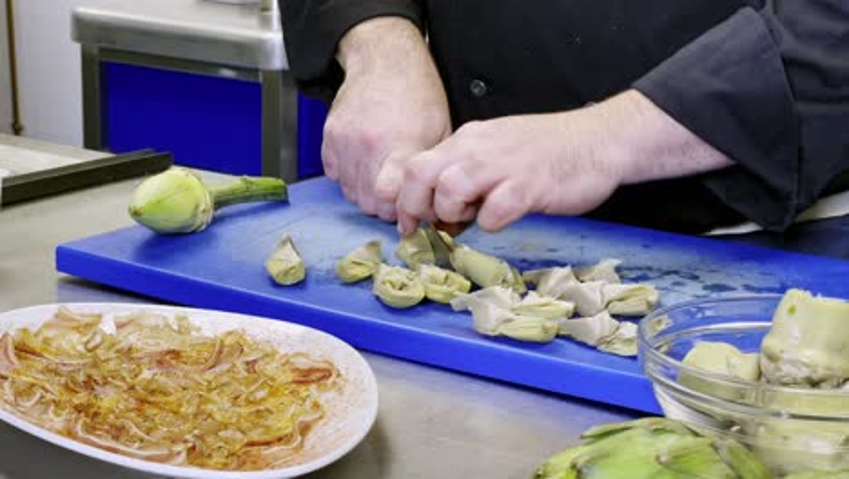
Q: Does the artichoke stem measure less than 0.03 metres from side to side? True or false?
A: True
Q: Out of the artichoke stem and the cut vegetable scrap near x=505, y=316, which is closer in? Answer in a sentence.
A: Out of the artichoke stem and the cut vegetable scrap near x=505, y=316, closest to the camera is the cut vegetable scrap.
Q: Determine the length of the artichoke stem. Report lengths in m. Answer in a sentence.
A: The longest visible dimension of the artichoke stem is 0.05 metres.
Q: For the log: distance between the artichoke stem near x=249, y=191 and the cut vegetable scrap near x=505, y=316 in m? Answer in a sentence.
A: A string stretched from the artichoke stem near x=249, y=191 to the cut vegetable scrap near x=505, y=316 would measure 0.31 metres.
